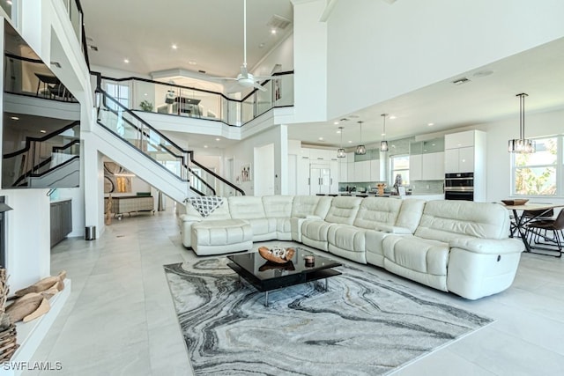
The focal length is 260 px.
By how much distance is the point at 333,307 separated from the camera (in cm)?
255

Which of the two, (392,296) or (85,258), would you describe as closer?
(392,296)

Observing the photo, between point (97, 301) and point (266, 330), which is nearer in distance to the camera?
point (266, 330)

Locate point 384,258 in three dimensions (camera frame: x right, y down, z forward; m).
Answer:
(1.38, 0.95, 3.53)

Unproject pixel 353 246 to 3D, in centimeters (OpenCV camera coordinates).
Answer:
(110, 89, 400)

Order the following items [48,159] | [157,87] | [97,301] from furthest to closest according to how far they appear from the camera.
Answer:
[157,87] → [97,301] → [48,159]

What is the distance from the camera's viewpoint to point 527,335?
2.09 meters

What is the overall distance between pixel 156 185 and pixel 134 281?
12.2 ft

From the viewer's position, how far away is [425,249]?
3.01m

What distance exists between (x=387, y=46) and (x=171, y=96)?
6631 millimetres

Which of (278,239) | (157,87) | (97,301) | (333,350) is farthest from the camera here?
(157,87)

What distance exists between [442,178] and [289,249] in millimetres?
6707

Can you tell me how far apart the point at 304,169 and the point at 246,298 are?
22.8 feet

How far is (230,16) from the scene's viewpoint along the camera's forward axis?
23.8 ft

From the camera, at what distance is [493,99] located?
201 inches

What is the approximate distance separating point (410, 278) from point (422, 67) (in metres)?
3.40

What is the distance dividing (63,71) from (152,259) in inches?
119

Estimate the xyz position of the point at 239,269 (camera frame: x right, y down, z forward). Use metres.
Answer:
(-0.48, 0.93, 2.96)

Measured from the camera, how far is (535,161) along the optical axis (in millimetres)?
6250

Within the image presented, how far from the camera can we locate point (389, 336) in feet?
6.77

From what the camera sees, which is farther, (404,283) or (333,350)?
(404,283)

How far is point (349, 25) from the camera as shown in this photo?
5812 millimetres

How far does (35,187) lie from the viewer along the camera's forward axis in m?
2.13
